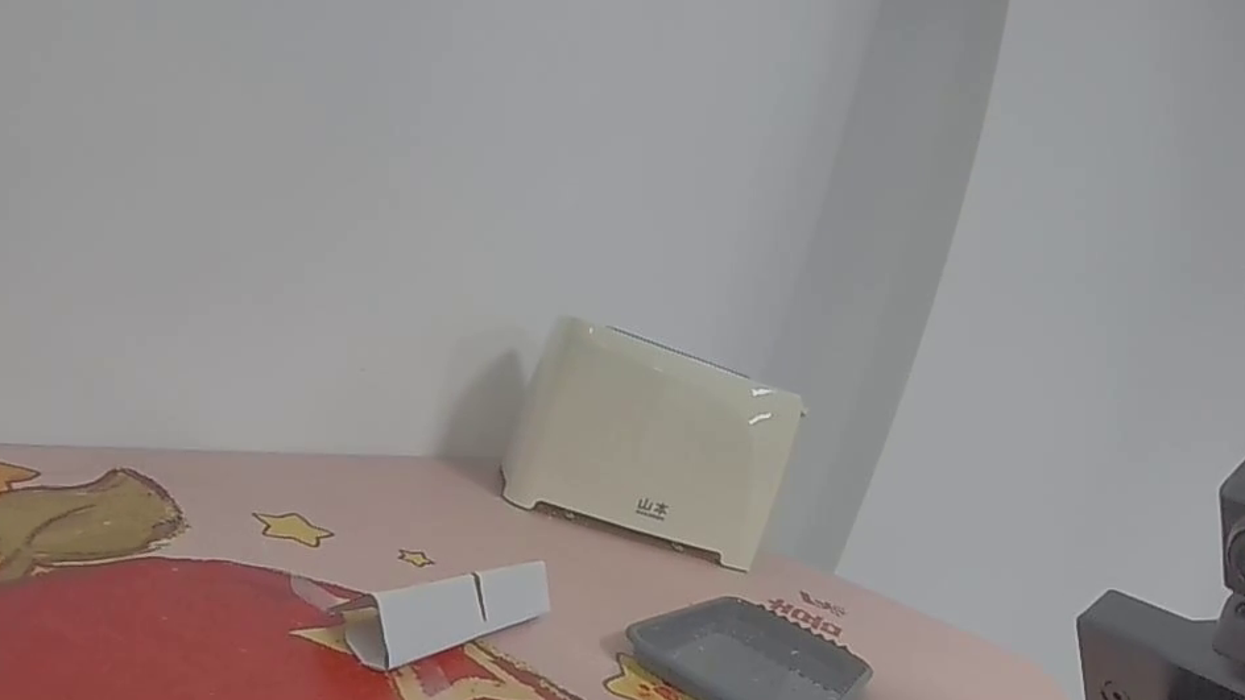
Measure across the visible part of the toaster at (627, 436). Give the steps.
Physical size ≈ 23.3 cm
Edges: (525, 403), (778, 487)
Size in the image = √((778 − 525)² + (487 − 403)²) = 267 px
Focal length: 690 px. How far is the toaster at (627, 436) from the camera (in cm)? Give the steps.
Distance = focal length × physical size / size in the image = 690 × 23.3 / 267 = 60.2 cm
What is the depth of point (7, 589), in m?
0.196
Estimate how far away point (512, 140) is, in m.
0.571
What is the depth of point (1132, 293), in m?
1.113
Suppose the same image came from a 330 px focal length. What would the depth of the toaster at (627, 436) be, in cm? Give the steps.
Distance = focal length × physical size / size in the image = 330 × 23.3 / 267 = 28.8 cm
